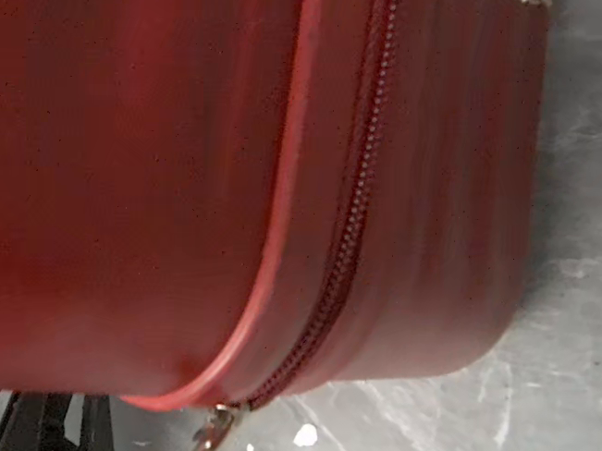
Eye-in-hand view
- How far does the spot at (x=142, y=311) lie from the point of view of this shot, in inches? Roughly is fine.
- Depth: 4 inches.
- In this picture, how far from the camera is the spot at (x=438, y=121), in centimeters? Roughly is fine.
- It's 16 centimeters away.
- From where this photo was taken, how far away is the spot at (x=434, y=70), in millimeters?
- Its depth is about 157 millimeters.
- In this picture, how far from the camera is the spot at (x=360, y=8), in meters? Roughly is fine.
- About 0.13 meters.
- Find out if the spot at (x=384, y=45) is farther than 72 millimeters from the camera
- Yes.
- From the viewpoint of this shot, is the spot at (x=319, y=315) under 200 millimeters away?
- Yes.
